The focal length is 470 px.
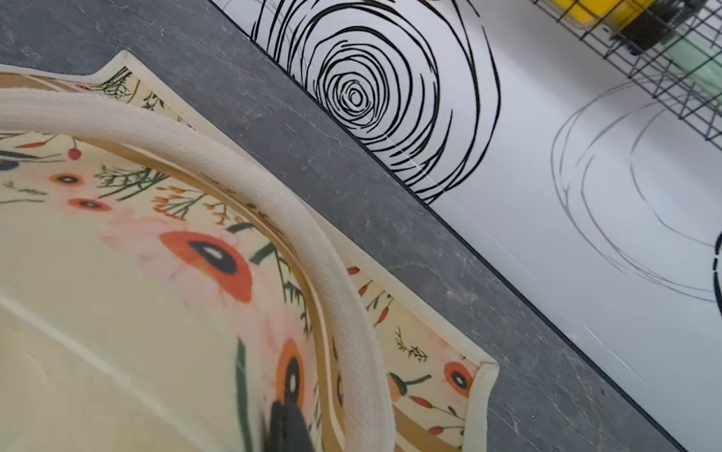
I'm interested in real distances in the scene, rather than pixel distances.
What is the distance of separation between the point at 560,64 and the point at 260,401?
1.413 feet

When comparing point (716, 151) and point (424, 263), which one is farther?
point (424, 263)

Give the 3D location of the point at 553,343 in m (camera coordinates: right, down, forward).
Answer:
(0.184, 0.105, 0.551)

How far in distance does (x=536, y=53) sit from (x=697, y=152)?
136mm

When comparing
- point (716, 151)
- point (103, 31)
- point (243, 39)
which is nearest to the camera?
point (716, 151)

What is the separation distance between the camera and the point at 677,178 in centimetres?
45.0

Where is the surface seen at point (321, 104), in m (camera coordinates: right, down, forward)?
(-0.052, -0.145, 0.589)

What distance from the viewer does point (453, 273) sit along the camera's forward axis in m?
0.533

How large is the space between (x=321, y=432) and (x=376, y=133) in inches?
18.51

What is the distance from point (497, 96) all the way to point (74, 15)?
1.522 ft

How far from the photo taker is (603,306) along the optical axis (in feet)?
1.804

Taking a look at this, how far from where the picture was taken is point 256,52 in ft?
1.809

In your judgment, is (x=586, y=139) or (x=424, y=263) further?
(x=424, y=263)

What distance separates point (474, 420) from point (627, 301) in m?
0.195

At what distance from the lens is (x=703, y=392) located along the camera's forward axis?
1.783 feet

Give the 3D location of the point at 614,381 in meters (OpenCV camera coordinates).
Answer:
(0.253, 0.145, 0.589)

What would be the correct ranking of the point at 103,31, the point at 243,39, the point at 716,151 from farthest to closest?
the point at 243,39 → the point at 103,31 → the point at 716,151

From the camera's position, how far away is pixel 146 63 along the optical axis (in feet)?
1.549

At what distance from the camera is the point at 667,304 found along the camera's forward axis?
0.514 meters

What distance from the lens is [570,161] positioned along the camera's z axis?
1.593ft

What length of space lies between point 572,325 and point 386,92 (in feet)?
0.993

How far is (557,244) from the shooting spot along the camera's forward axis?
0.539m

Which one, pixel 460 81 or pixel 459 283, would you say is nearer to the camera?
pixel 460 81
